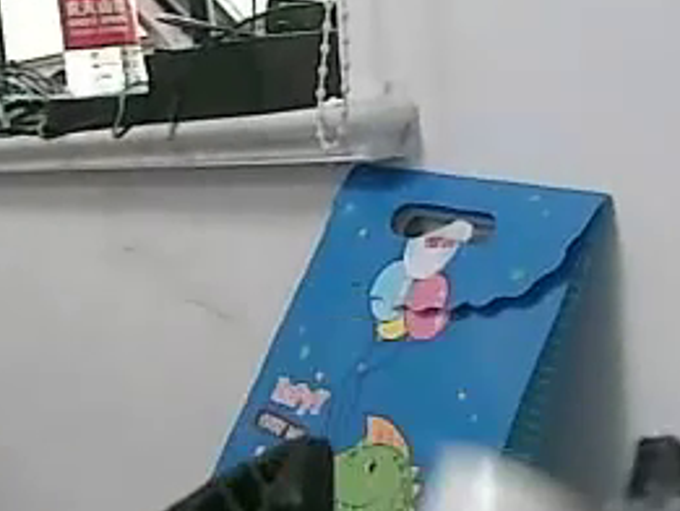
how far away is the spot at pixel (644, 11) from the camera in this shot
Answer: ~530 millimeters.
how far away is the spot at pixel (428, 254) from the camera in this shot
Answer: ~614 millimeters.
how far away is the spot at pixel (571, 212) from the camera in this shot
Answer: ~562 millimeters.
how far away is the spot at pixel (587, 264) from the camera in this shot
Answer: ~558 millimeters.
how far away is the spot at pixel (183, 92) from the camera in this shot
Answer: ~812 millimeters.
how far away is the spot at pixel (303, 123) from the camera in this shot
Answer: ~684 millimeters.
